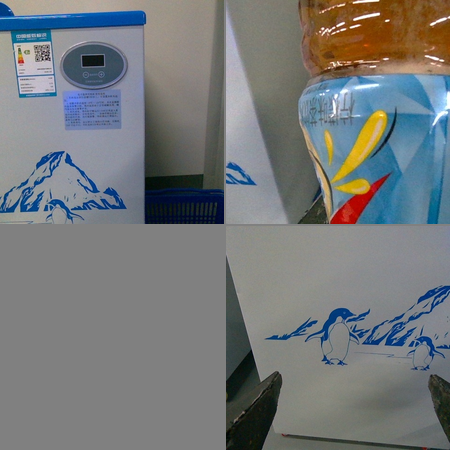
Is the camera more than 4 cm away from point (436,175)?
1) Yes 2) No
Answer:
1)
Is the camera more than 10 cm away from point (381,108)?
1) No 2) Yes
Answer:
1)
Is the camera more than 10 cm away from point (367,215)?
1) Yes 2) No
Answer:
2)
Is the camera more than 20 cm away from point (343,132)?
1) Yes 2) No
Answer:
2)
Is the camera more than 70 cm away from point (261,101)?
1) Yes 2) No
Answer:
2)
